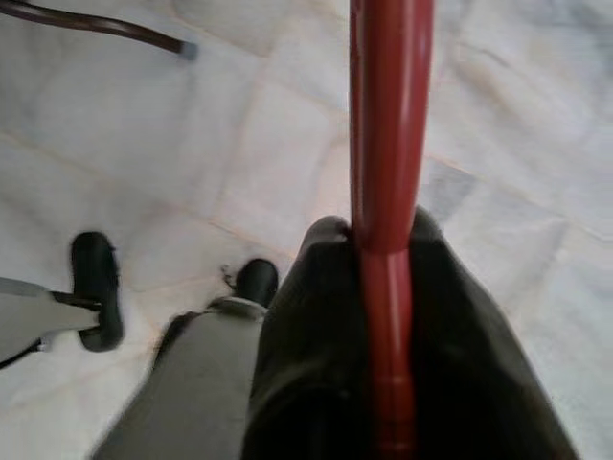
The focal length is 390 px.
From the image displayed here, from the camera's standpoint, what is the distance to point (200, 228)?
637 mm

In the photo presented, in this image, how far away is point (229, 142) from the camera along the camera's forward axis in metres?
0.641

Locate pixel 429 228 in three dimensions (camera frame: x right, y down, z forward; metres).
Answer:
(0.024, 0.001, 0.076)

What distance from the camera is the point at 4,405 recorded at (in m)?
0.624

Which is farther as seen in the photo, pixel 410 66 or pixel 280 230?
pixel 280 230

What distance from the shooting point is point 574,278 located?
0.666 meters

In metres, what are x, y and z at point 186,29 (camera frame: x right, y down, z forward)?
(-0.201, -0.321, 0.641)

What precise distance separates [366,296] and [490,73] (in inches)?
28.62

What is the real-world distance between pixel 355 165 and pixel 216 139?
0.611m

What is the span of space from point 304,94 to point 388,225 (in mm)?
622

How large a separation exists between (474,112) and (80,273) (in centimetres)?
69.3

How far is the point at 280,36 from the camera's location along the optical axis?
64.6 cm

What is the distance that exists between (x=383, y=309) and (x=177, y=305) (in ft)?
2.057

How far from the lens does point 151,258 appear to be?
24.95 inches

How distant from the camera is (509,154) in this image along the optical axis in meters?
0.664

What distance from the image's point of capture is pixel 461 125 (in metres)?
0.661

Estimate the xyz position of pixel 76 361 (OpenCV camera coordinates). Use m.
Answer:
(-0.378, 0.227, 0.628)

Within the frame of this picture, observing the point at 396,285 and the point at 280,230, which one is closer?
the point at 396,285

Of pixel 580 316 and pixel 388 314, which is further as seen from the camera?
pixel 580 316

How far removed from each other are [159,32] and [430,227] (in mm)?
700

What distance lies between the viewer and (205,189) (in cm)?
63.8
